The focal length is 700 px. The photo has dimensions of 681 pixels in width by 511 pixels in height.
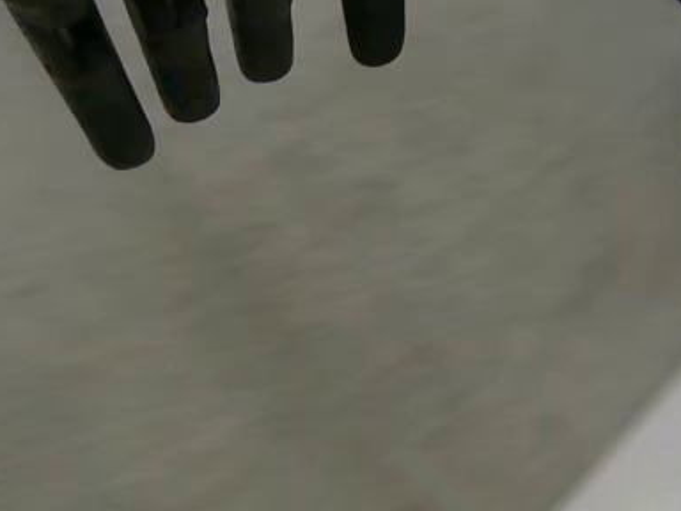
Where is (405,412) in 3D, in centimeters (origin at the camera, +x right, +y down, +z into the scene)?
(6.5, 15.8, 68.8)

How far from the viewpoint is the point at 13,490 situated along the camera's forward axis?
1.852ft

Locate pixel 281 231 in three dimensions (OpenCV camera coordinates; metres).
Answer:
(-0.057, -0.023, 0.699)

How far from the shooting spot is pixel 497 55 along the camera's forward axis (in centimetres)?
84.7

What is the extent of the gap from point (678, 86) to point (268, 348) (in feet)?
2.22

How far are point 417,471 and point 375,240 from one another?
0.24m

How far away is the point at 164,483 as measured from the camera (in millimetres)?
601

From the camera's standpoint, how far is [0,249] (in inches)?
24.15

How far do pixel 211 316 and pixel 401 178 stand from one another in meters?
0.26

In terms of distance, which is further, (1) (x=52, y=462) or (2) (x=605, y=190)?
(2) (x=605, y=190)

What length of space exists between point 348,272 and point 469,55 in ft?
1.03

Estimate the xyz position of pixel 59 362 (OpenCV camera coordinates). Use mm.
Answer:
(-238, 92, 602)

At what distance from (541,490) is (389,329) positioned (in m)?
0.24

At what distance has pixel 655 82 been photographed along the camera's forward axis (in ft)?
3.03

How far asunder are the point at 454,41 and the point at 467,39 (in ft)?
0.06

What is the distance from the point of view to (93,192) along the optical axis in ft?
2.14

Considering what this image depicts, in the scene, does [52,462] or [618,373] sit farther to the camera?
[618,373]

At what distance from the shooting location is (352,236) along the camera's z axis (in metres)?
0.72

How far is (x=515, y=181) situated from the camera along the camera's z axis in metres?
0.81

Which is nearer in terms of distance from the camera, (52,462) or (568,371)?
(52,462)

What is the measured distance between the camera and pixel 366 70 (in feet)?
2.56
